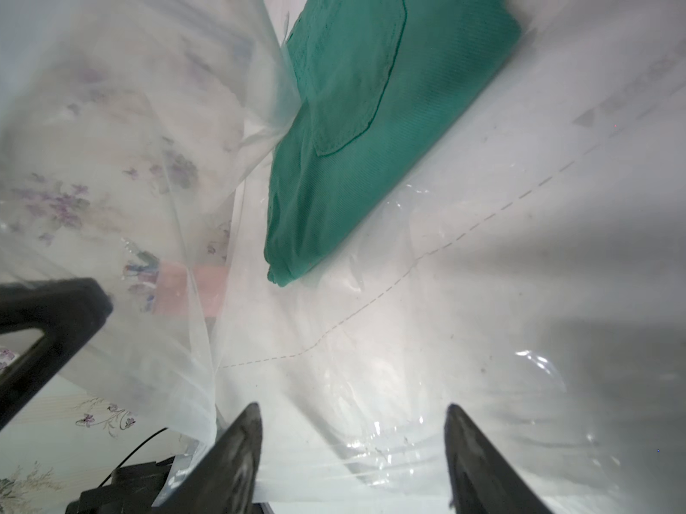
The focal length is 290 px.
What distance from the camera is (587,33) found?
11.3cm

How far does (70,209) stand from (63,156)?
9.1 cm

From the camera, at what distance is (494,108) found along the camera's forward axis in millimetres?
140

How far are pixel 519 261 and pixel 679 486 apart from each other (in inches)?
3.02

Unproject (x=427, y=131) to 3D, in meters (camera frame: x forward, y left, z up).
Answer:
(0.167, -0.050, 0.068)

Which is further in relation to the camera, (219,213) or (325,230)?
(219,213)

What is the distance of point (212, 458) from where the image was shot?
0.245 ft

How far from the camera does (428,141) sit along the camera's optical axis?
0.554 ft

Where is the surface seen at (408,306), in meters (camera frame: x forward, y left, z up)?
(0.172, -0.040, -0.028)

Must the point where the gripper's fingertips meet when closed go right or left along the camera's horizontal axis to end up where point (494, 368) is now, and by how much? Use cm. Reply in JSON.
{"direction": "right", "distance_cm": 6.6}

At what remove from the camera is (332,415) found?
0.723ft

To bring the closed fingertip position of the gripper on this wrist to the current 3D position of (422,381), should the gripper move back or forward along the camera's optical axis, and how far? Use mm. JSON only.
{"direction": "forward", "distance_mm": 63}

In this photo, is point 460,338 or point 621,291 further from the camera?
point 460,338

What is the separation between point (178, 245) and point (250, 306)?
32.4cm

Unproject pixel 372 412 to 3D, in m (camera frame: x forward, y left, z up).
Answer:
(0.187, -0.019, -0.094)

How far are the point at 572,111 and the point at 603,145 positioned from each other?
0.019 metres

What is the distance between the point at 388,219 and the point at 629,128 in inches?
4.69

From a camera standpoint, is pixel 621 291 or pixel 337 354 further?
pixel 337 354

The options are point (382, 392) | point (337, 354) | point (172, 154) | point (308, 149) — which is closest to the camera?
point (382, 392)

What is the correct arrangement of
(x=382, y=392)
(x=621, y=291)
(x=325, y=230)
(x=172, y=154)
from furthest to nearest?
(x=172, y=154) > (x=325, y=230) > (x=382, y=392) > (x=621, y=291)

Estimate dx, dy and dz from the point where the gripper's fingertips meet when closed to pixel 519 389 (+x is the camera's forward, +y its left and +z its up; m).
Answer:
(0.024, -0.072, -0.002)

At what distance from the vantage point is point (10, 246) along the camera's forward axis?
0.491m

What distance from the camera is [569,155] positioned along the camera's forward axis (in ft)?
0.371

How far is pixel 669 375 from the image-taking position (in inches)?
3.41

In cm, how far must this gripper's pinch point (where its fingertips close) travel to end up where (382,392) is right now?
9.4

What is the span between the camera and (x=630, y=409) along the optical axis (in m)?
0.093

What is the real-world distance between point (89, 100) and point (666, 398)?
0.806 meters
